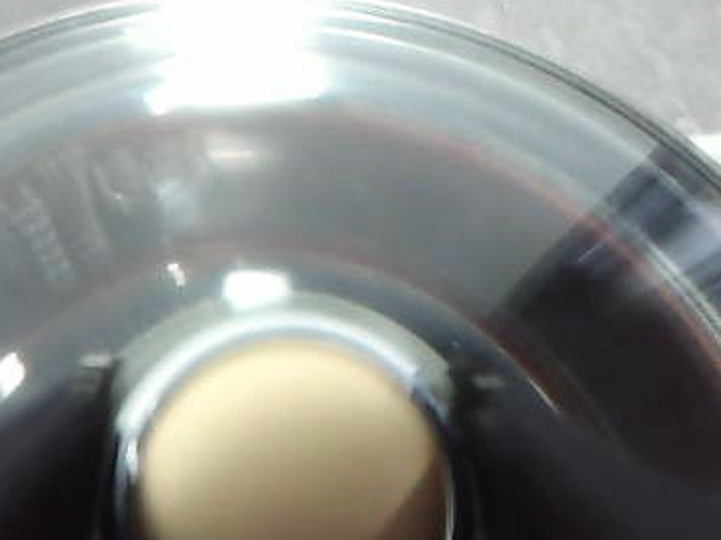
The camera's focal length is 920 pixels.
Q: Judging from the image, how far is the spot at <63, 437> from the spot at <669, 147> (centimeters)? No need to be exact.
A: around 15 centimeters
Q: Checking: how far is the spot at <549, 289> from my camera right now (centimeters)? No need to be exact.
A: around 20 centimeters
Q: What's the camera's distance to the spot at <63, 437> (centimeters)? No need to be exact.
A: around 11 centimeters
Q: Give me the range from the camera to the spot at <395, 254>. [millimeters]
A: around 202 millimeters
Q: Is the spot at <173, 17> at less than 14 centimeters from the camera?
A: no
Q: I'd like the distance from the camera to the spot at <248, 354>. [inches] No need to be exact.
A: around 5 inches
